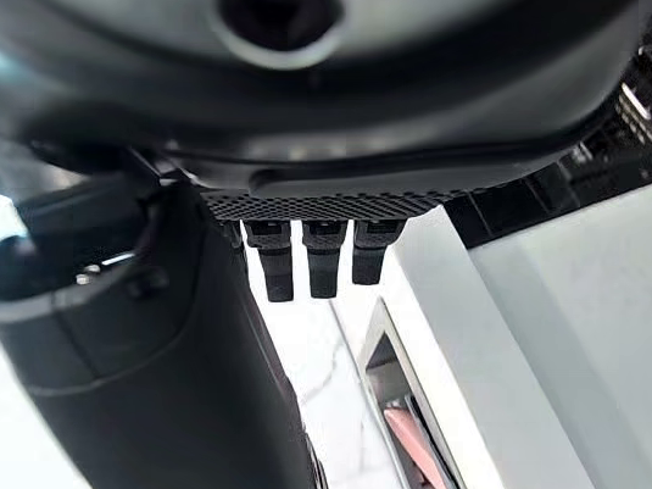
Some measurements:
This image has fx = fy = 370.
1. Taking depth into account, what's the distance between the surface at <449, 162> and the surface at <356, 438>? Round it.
That's roughly 24in.
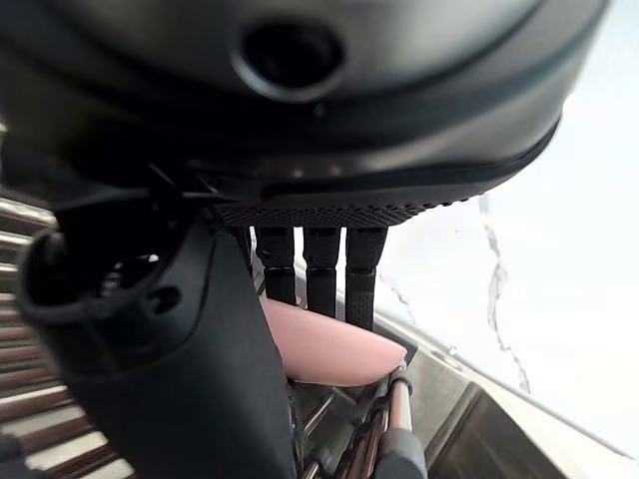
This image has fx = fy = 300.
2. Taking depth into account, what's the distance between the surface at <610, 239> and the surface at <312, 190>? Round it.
That's roughly 18in.
